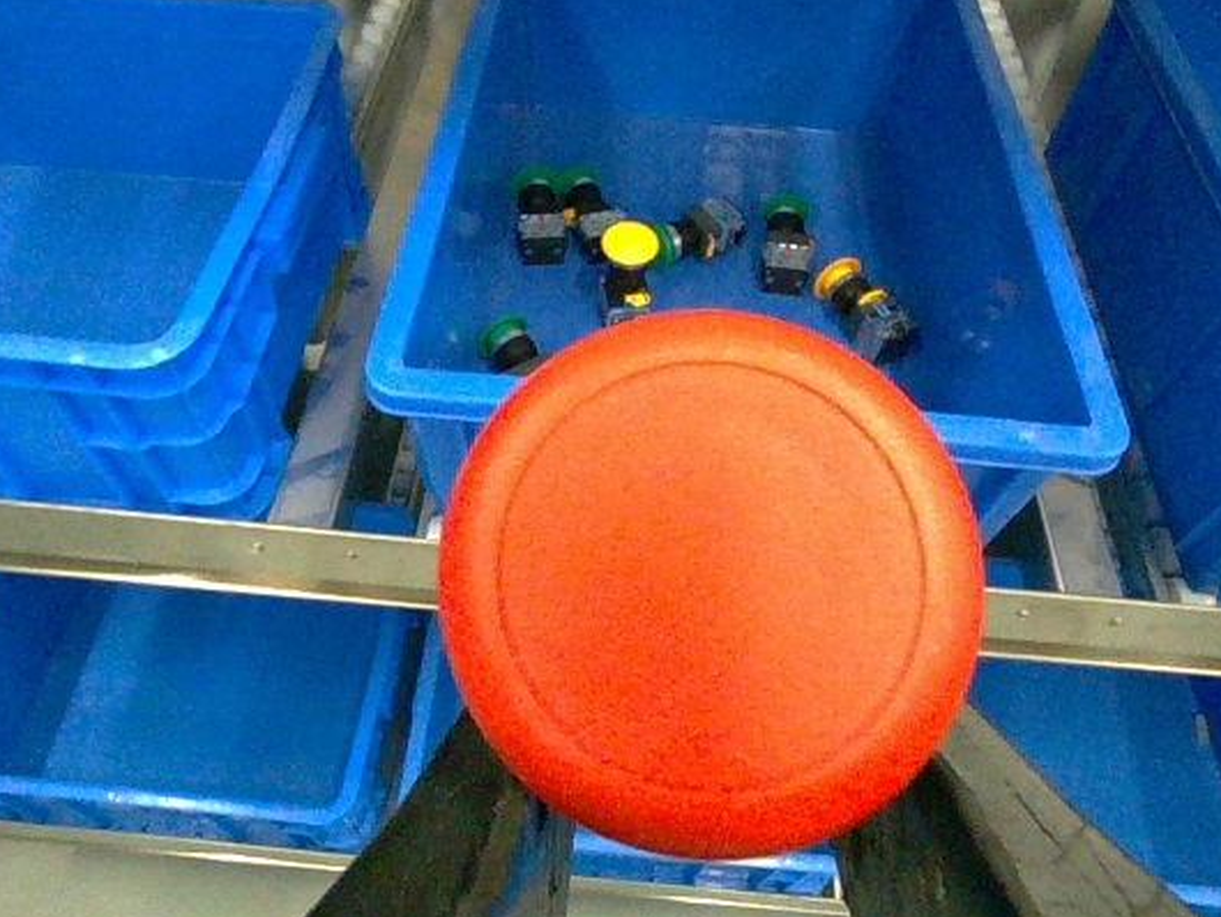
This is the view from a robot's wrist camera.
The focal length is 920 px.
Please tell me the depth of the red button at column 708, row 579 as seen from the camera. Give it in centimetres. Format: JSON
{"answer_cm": 6.3}
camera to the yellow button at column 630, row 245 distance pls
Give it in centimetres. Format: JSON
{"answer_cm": 64.3}
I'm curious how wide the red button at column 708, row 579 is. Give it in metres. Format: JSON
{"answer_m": 0.039}
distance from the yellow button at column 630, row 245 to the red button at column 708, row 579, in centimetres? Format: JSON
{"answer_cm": 59.2}
